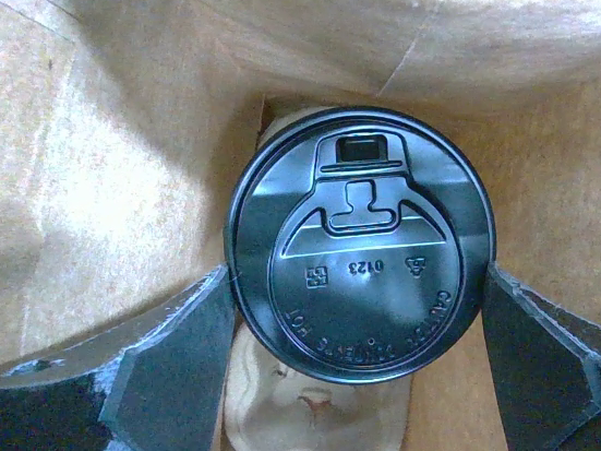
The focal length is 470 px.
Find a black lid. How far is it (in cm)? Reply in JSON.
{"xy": [361, 226], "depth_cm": 12.5}
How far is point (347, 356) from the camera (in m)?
0.127
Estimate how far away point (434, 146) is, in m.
0.126
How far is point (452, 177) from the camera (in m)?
0.126
